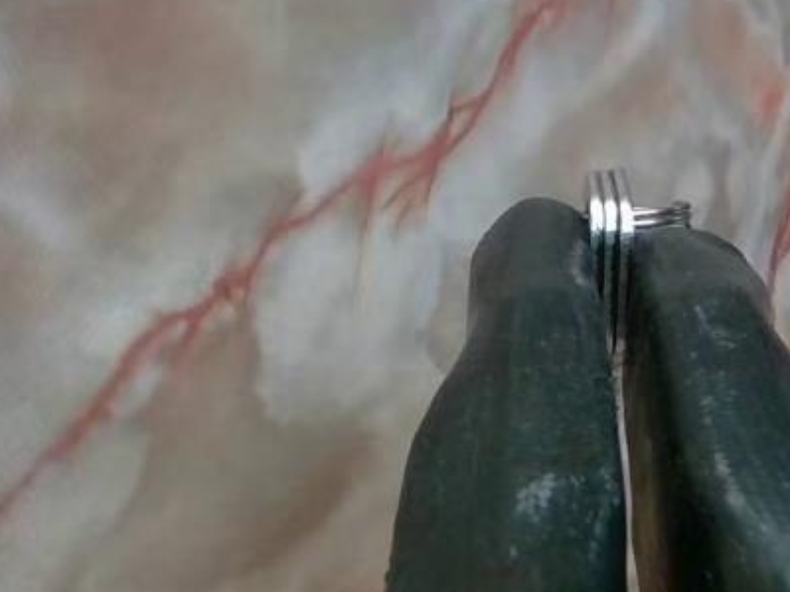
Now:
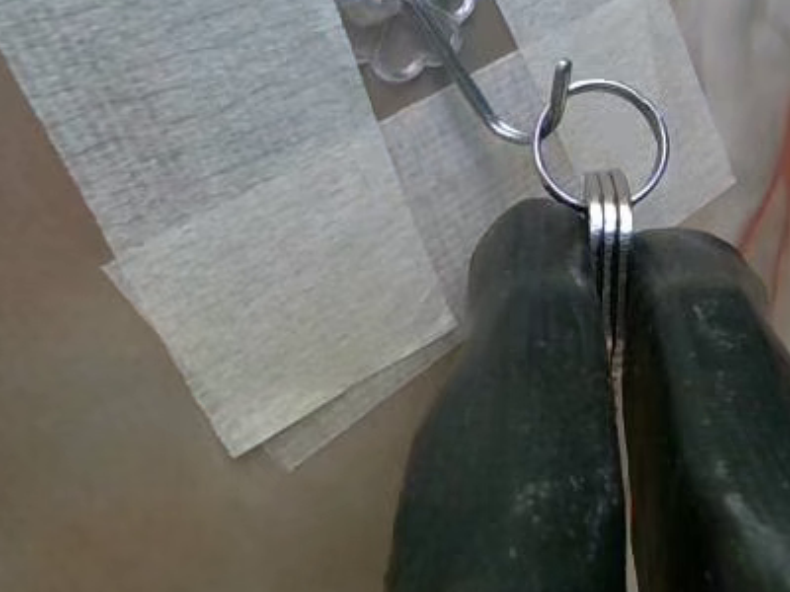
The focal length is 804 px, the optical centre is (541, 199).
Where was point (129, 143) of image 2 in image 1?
out of view
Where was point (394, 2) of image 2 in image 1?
out of view
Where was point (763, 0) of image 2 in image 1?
out of view
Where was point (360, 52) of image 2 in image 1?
out of view
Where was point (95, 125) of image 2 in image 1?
out of view
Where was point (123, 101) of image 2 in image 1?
out of view
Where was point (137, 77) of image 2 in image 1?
out of view
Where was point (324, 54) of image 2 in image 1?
out of view
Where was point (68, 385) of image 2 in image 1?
out of view
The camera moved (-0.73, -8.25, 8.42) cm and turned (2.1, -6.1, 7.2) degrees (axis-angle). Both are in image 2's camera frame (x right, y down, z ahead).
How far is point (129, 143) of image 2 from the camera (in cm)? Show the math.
Same point in image 1: out of view, so can't triangulate
Depth by eye ≈ 8.9 cm
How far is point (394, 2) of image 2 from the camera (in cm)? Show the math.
Same point in image 1: out of view, so can't triangulate
Depth by eye ≈ 10.8 cm
